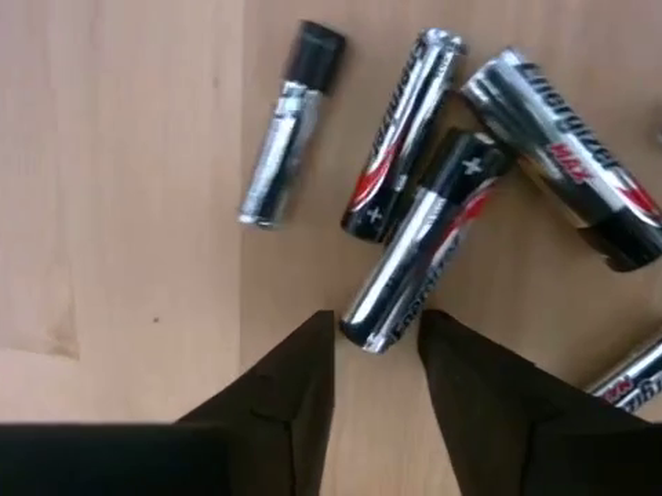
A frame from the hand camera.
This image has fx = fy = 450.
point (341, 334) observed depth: 101 mm
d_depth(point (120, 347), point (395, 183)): 30 mm
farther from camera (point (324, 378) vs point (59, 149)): Point (59, 149)
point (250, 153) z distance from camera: 94 mm
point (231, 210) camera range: 98 mm
